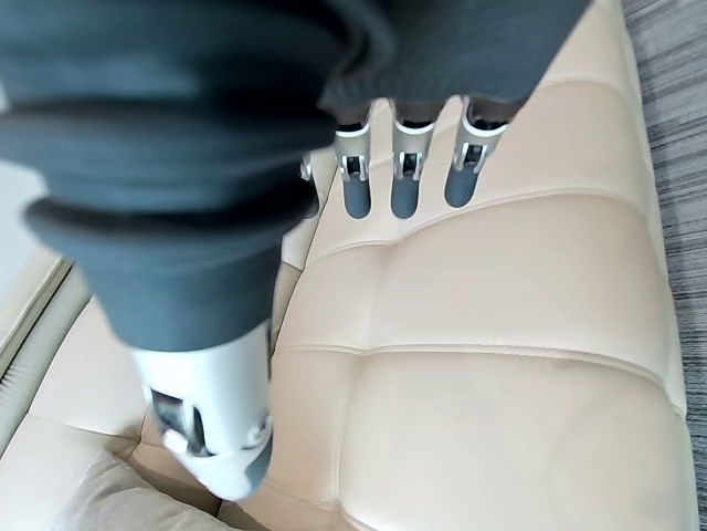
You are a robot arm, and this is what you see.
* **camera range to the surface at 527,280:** 0.401 m.
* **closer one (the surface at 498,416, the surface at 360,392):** The surface at 498,416.
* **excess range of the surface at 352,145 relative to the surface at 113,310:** 0.075 m.
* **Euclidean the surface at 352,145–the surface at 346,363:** 0.448 m.
